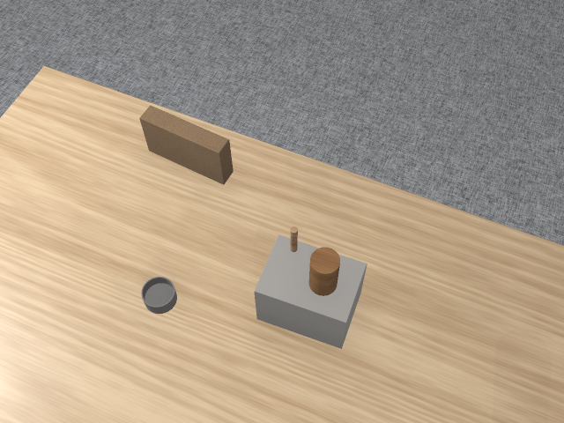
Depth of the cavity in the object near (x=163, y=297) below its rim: 15 millimetres
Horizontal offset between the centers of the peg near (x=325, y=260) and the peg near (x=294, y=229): 52 millimetres
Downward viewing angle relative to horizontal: 58 degrees
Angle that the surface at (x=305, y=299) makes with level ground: 0 degrees
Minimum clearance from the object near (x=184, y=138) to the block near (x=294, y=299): 141 millimetres
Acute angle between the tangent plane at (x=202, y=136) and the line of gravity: 90 degrees
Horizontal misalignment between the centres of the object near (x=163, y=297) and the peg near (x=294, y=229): 161 millimetres
